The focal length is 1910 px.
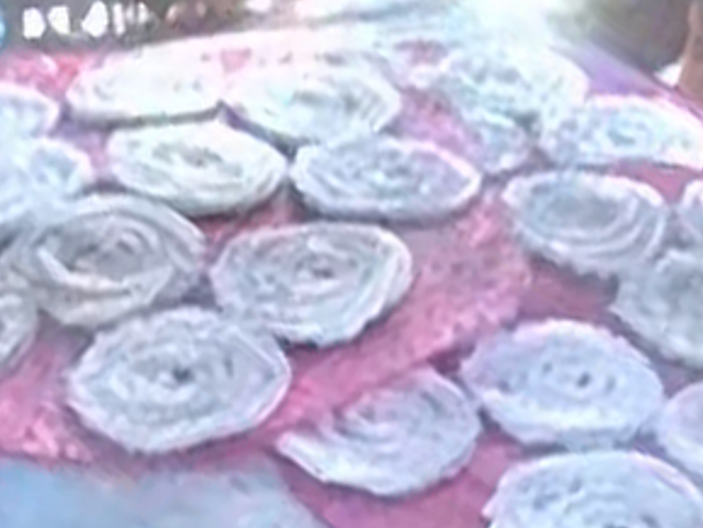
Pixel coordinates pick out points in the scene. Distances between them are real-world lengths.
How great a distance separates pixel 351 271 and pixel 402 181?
0.315ft

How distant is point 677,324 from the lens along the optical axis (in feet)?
2.602

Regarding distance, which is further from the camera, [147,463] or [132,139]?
[132,139]

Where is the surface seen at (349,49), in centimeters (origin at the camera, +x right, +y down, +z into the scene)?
(-0.1, -11.4, 101.6)

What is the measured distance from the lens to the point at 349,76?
3.218ft

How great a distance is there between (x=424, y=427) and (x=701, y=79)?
69.7 centimetres

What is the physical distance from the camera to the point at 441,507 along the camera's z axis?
701 mm

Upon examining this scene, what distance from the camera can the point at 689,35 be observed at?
135.9 centimetres

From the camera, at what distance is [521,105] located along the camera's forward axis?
38.11 inches

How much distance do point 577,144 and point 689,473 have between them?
252 mm

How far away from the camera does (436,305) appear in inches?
30.87

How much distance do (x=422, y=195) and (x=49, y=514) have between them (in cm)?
26.2

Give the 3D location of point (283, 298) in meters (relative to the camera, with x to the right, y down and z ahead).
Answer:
(-0.028, 0.014, 0.776)

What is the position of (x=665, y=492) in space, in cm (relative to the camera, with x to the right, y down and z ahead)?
(11.5, 8.3, 70.5)

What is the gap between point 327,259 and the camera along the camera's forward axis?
0.799 meters

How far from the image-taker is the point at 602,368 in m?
0.767

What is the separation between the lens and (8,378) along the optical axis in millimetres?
741

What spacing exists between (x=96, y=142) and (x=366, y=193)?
0.427ft

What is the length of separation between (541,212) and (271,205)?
0.121 metres

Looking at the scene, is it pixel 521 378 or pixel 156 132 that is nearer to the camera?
pixel 521 378
